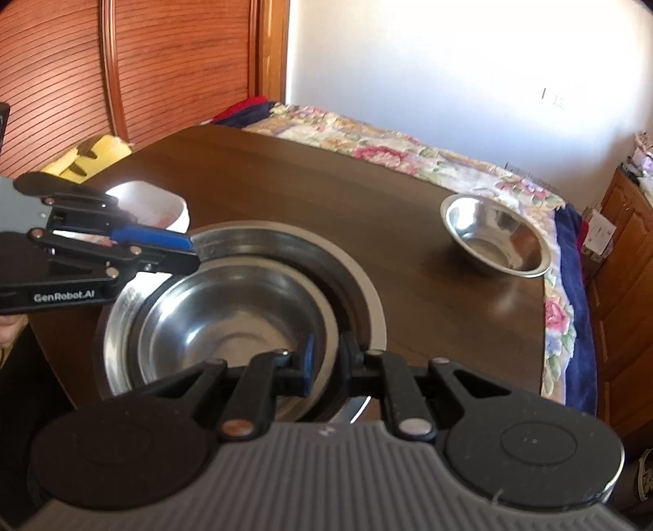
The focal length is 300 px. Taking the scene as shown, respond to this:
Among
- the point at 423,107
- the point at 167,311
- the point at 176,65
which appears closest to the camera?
the point at 167,311

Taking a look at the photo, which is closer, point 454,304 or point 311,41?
point 454,304

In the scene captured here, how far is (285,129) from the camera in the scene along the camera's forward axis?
116.1cm

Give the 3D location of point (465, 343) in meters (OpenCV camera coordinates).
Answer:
(0.114, 0.061, 0.230)

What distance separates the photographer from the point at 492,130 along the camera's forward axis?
1.602 m

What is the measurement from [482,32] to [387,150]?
1.182 m

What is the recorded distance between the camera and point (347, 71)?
1.831m

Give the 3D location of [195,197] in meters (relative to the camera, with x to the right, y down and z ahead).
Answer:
(-0.170, -0.093, 0.351)

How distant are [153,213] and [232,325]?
21.0 centimetres

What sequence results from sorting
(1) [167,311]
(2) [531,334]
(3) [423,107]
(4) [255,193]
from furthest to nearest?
(3) [423,107] > (4) [255,193] > (2) [531,334] > (1) [167,311]

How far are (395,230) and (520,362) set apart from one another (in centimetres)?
19.0

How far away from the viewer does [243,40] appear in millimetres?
1003

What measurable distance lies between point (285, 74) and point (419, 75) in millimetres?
1041

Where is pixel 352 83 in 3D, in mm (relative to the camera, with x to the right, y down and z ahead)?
(168, -1338, 1879)

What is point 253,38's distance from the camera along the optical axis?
1.029 m

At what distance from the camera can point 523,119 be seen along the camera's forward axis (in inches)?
56.64

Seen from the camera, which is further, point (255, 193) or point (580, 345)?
point (580, 345)

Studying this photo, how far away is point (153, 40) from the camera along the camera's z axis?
0.670 meters

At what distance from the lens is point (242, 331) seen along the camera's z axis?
17.6 cm

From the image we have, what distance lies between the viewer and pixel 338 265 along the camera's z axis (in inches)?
6.37

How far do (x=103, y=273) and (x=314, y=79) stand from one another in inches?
93.43

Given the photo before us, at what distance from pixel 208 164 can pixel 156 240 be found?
0.299 m

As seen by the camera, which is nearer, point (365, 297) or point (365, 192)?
point (365, 297)
